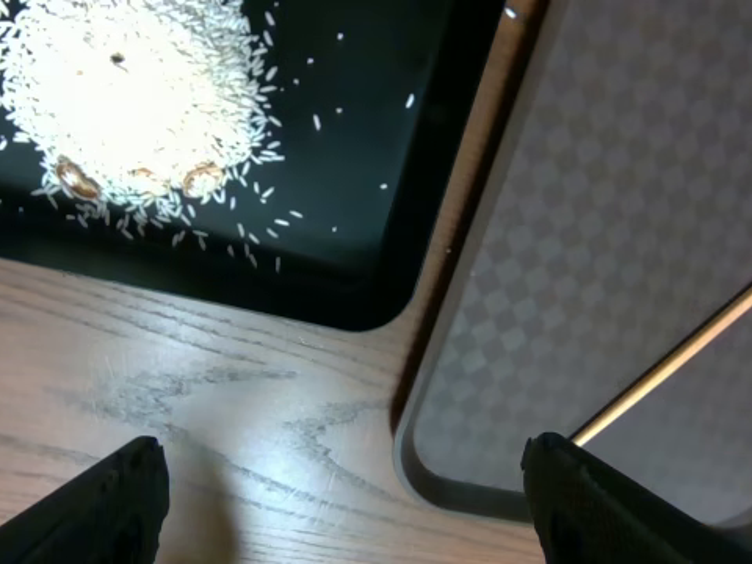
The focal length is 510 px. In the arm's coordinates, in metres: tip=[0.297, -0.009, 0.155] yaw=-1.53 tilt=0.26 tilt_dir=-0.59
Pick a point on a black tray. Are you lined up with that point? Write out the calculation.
Black tray: at (412, 46)
Spot straight below the gripper: (288, 271)
Gap right in the image ≈ 0.057 m
Gap up in the image ≈ 0.105 m
Image right, in the arm's axes = (cos(yaw), sin(yaw)) = (cos(-1.53), sin(-1.53)) = (0.041, -0.999)
Image up, in the arm's axes = (-sin(yaw), cos(yaw)) = (0.999, 0.041)
Move = gap right · image right + gap up · image up = 0.057 · (0.041, -0.999) + 0.105 · (0.999, 0.041) = (0.107, -0.053) m
Target = tip + move = (0.297, -0.009) + (0.107, -0.053) = (0.404, -0.062) m
Distance to move = √(0.107² + (-0.053)²) = 0.119 m
Lined up (within 0.02 m)? 0.119 ≥ 0.02, so no
